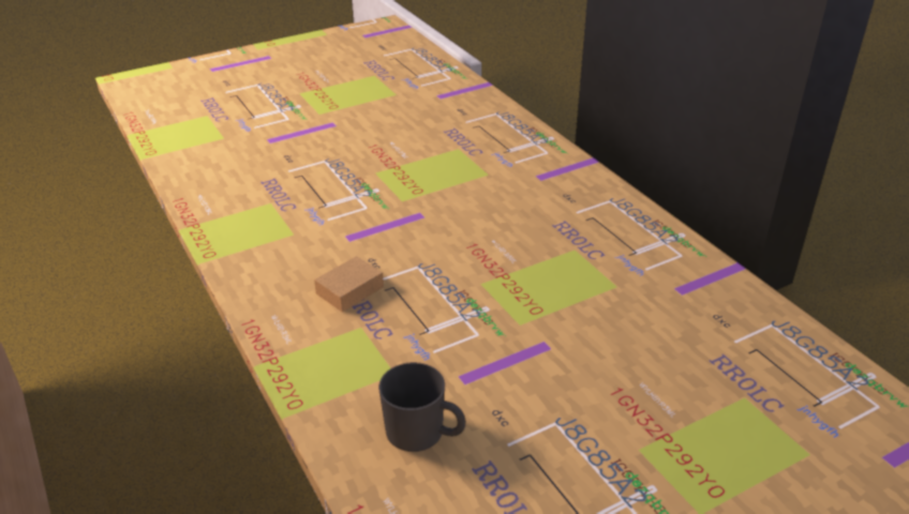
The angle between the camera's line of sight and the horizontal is 37 deg.
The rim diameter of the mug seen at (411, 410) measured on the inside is 0.069 m.
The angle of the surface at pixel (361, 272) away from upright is 90 deg.
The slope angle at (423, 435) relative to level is 87 deg.
